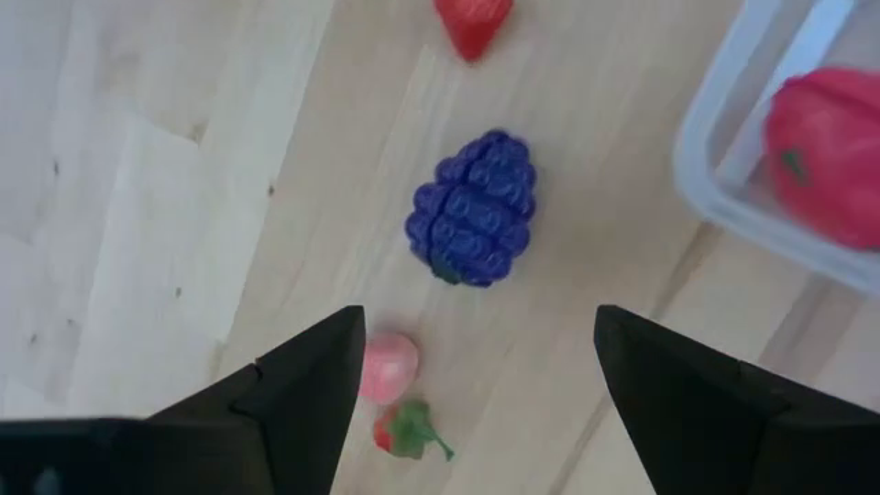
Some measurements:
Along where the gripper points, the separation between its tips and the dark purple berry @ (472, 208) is 2.4 in.
